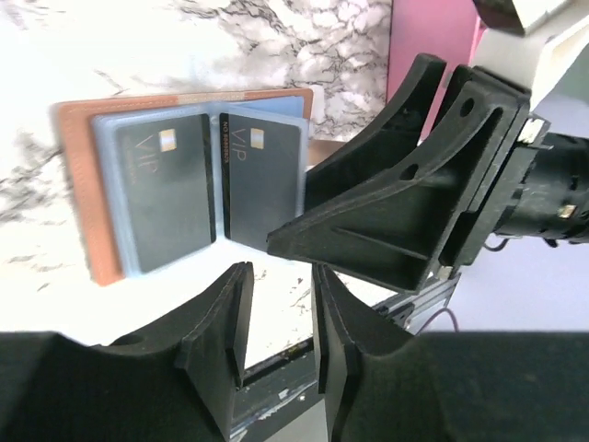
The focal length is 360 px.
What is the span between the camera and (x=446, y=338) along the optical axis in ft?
0.112

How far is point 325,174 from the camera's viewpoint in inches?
8.40

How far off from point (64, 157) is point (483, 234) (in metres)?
0.204

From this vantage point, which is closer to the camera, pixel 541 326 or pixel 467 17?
pixel 467 17

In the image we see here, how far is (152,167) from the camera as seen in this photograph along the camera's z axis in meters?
0.183

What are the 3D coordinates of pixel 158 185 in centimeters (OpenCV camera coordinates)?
(-7.3, -2.1, 19.0)

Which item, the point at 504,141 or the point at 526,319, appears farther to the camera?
the point at 526,319

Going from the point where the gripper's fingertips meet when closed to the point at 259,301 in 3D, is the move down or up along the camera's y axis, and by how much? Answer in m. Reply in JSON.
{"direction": "down", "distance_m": 0.051}

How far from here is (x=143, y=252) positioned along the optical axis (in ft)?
0.651

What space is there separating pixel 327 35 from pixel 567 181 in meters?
0.177

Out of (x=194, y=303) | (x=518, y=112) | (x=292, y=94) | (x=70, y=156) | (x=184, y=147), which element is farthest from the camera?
(x=292, y=94)

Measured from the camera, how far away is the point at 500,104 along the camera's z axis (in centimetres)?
13.3

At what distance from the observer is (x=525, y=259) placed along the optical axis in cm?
70.1

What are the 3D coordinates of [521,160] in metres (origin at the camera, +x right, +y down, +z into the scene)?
(0.095, -0.027, 0.151)

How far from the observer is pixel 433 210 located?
169mm

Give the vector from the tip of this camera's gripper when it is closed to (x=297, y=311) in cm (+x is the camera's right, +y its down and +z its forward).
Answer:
(0.7, 7.4, 24.1)

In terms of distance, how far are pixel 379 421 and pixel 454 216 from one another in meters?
0.124

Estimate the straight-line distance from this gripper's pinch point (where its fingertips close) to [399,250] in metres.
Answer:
0.066

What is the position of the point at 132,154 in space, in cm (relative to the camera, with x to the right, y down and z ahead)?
(-8.0, -3.4, 17.3)

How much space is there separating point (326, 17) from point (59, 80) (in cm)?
17.2

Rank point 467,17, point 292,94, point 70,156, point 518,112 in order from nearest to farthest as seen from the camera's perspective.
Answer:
1. point 518,112
2. point 70,156
3. point 292,94
4. point 467,17

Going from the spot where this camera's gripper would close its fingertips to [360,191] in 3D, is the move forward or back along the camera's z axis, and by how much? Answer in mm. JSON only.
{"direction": "forward", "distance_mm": 21}

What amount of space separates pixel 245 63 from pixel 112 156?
98 mm

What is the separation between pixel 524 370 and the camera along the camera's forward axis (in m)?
0.032

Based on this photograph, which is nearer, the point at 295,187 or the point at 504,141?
the point at 504,141

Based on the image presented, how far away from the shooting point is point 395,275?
0.190 metres

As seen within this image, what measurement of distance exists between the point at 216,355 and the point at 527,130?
141 millimetres
